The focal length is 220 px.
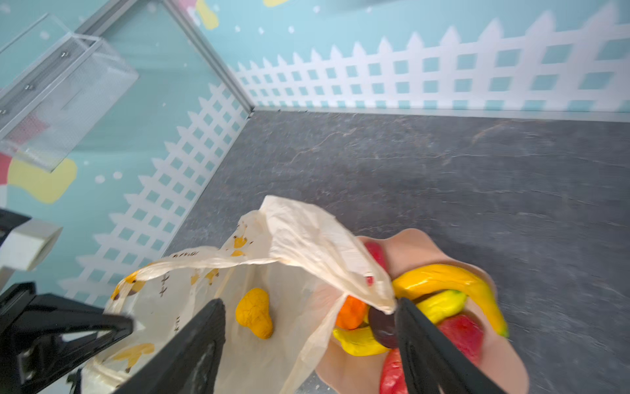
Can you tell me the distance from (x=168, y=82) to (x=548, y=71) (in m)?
0.893

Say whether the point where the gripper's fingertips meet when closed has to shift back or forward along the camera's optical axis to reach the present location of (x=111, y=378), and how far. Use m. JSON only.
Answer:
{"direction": "forward", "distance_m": 0.117}

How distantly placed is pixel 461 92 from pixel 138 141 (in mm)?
840

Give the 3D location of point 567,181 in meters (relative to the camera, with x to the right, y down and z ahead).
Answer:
(0.400, -0.010, 0.342)

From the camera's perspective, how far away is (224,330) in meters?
0.091

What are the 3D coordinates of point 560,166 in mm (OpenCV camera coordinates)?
(404, -32, 354)

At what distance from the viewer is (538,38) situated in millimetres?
347

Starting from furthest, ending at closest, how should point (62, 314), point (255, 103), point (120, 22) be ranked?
point (255, 103) > point (120, 22) > point (62, 314)

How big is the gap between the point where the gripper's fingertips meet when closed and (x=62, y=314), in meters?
0.251

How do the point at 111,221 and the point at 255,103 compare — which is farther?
the point at 255,103

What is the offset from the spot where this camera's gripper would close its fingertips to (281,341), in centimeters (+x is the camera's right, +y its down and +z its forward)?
(-4.5, 18.7, 27.0)

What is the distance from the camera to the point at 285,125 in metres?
0.714

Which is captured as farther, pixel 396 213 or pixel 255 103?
pixel 255 103

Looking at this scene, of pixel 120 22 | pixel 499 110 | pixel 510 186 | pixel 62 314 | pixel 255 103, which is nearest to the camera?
pixel 62 314

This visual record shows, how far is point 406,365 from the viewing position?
3.21 inches

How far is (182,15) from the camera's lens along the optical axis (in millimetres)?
653

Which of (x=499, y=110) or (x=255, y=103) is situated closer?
(x=499, y=110)

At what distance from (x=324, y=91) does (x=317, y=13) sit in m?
0.197

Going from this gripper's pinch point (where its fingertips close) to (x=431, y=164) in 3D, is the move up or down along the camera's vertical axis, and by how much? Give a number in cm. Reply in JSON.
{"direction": "up", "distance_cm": 9.7}

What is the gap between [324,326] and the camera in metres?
0.292

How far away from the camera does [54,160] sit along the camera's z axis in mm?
420

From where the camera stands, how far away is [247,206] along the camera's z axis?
2.013ft

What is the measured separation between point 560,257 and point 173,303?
0.520 m

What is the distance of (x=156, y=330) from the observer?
9.97 inches

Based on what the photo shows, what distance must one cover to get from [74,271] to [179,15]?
72.3cm

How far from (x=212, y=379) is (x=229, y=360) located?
14.90 inches

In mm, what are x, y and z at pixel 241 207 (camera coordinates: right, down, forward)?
(-194, 51, 623)
